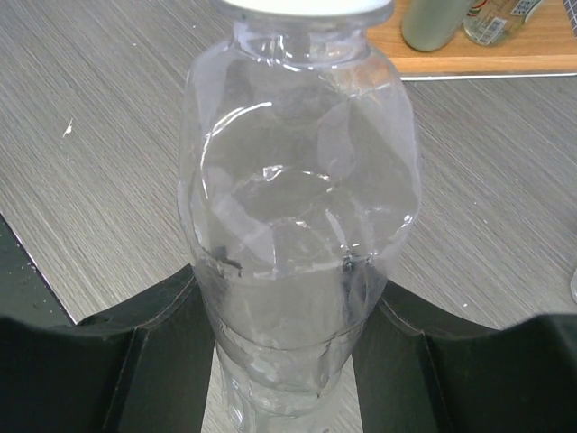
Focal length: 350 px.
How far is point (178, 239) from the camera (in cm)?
34.6
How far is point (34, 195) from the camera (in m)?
0.35
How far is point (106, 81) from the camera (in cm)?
39.4
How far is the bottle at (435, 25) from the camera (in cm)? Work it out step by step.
True span ≈ 6.1 cm
Opposite edges: (401, 25), (459, 25)
Span in the image = 459 - 401 = 58 px
Distance = focal length * true span / span in the image = 350 * 6.1 / 58 = 36.8 cm
